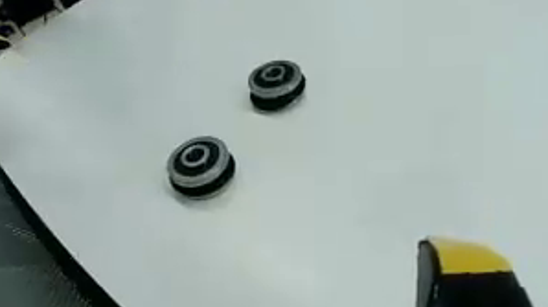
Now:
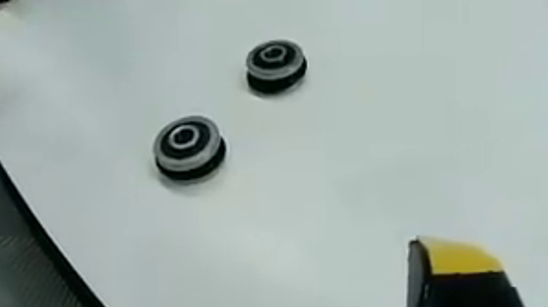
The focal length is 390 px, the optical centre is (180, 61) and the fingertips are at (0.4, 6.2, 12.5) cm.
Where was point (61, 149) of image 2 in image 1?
[76, 178]
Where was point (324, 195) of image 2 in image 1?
[330, 202]
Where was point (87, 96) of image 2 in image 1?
[97, 127]
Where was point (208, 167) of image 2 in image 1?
[219, 182]
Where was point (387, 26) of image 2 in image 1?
[380, 38]
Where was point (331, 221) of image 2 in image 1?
[339, 226]
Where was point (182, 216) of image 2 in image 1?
[196, 230]
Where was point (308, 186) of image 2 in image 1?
[314, 195]
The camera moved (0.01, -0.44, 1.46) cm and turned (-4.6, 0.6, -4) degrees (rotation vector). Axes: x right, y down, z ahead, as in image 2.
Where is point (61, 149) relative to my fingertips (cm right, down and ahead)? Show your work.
Match in image 1: (76, 178)
Lens distortion: too large to triangulate
Depth by eye: about 28.9 cm
Right of the camera: about -9.3 cm
Down from the camera: about 6.9 cm
From the fingertips = (right, down, depth) - fingertips = (-9.3, 6.9, 28.9) - (0.4, 6.2, 12.5) = (-9.7, 0.7, 16.4) cm
Would the fingertips close on that exact spot? no
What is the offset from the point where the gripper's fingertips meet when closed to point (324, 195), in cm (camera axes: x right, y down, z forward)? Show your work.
Match in image 1: (330, 202)
Lens distortion: too large to triangulate
Depth by eye: about 19.1 cm
Right of the camera: about 7.8 cm
Down from the camera: about 7.2 cm
From the fingertips = (right, down, depth) - fingertips = (7.8, 7.2, 19.1) - (0.4, 6.2, 12.5) = (7.4, 1.0, 6.6) cm
Would the fingertips close on that exact spot? no
